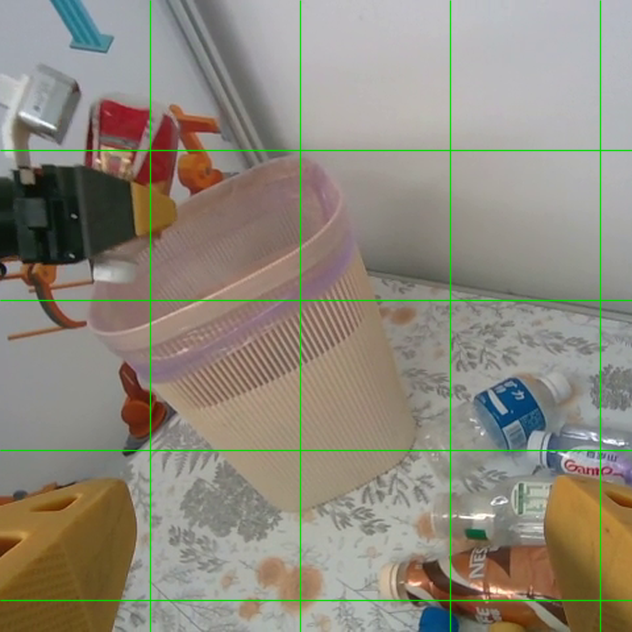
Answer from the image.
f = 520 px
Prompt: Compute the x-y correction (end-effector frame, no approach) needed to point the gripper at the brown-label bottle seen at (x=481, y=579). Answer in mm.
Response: Right by 111 mm, down by 290 mm

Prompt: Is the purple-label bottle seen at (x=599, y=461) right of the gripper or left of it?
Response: Right

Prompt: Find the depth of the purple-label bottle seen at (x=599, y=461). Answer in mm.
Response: 440 mm

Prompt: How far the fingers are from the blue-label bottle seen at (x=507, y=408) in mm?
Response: 449 mm

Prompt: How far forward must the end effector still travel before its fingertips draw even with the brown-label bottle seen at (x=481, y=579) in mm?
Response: 199 mm

